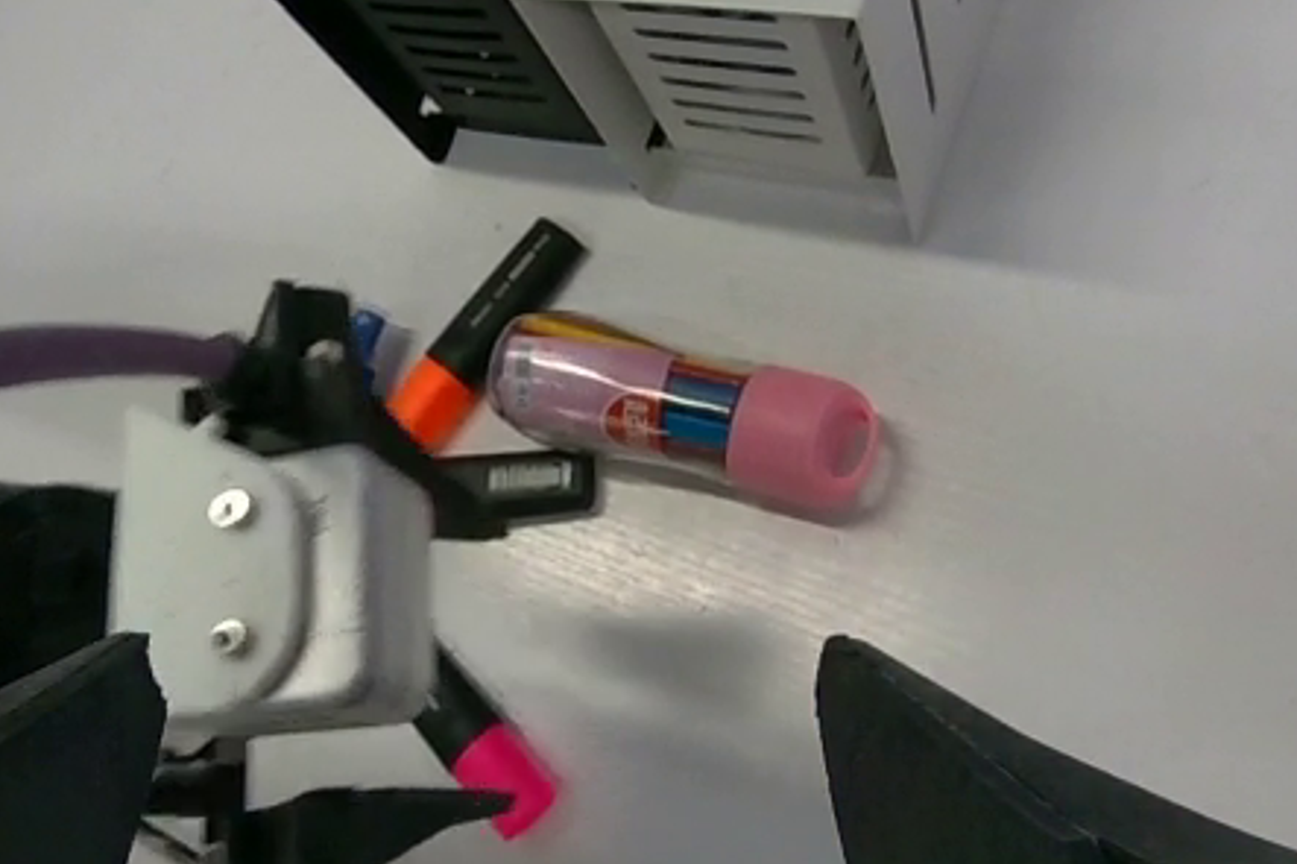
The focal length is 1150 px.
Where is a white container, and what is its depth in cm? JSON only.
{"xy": [818, 77], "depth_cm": 33.7}
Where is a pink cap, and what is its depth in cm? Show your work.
Location: (806, 434)
Opposite edges: (732, 423), (874, 458)
Size in the image = √((874 - 732)² + (458 - 423)²) = 146 px
True size ≈ 4.7 cm
Distance = focal length × true size / size in the image = 1150 × 4.7 / 146 = 37.0 cm
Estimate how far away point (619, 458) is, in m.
0.407
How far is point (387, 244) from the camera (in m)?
0.501
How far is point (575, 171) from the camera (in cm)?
46.8
